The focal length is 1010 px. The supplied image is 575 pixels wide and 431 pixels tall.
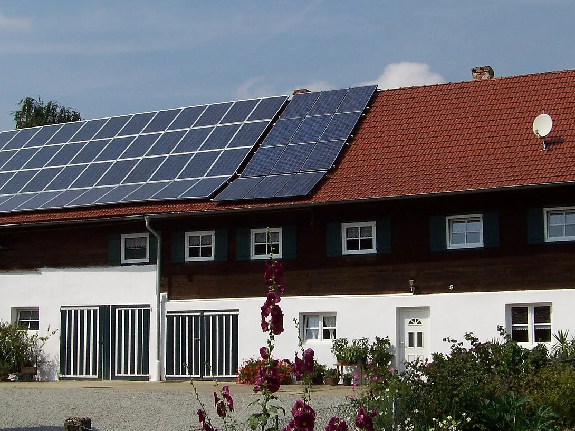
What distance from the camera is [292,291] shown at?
24.9 m

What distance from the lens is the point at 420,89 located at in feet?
90.3

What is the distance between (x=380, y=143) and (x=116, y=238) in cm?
738

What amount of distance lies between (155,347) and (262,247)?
383cm

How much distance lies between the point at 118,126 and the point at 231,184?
23.9 ft

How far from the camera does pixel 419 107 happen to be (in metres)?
26.9

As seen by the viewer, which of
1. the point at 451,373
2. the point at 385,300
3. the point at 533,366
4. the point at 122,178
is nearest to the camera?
the point at 451,373

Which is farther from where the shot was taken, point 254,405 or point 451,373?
point 254,405

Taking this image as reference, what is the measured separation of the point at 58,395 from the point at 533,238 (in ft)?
35.1

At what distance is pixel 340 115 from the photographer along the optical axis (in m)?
27.6

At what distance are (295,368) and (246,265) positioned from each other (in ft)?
60.3

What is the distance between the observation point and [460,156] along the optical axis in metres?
24.2

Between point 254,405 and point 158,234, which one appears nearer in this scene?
point 254,405

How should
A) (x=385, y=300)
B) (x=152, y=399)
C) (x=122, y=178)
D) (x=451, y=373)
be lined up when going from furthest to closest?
(x=122, y=178) > (x=385, y=300) > (x=152, y=399) > (x=451, y=373)

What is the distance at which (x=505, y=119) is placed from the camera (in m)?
25.0

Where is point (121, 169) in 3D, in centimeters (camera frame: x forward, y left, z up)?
(2860, 469, 129)

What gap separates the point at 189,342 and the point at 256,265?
268 centimetres

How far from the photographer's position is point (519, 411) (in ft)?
38.6

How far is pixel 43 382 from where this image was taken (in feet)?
84.8

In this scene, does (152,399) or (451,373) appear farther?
(152,399)

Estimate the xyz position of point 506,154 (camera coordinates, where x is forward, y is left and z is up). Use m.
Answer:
(23.57, -5.13, 1.44)

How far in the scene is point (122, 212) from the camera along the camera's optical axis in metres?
26.3

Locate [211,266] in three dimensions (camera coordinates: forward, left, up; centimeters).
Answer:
(2571, 192, -130)
